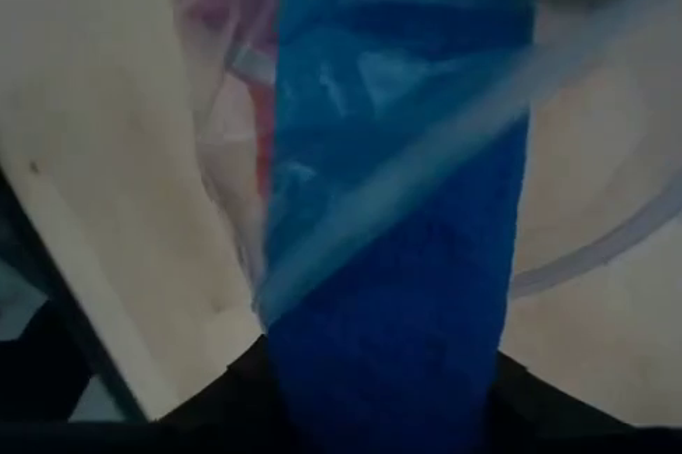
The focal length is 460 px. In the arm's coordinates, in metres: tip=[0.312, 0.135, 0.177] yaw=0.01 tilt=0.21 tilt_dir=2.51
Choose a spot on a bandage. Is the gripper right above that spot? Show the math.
Bandage: pixel (404, 278)
Going straight down, the gripper lands at: (362, 329)
Offset right in the image ≈ 0.008 m
Offset up in the image ≈ 0.025 m
Image right, in the arm's axes = (cos(yaw), sin(yaw)) = (cos(0.01), sin(0.01)) = (1.000, 0.010)
Image up, in the arm's axes = (-sin(yaw), cos(yaw)) = (-0.010, 1.000)
Move = offset right * image right + offset up * image up = 0.008 * (1.000, 0.010) + 0.025 * (-0.010, 1.000) = (0.008, 0.025) m
Target = tip + move = (0.312, 0.135) + (0.008, 0.025) = (0.320, 0.160) m
Distance to move = sqrt(0.008^2 + 0.025^2) = 0.026 m
Lined up (within 0.02 m)? 0.026 >= 0.02, so no
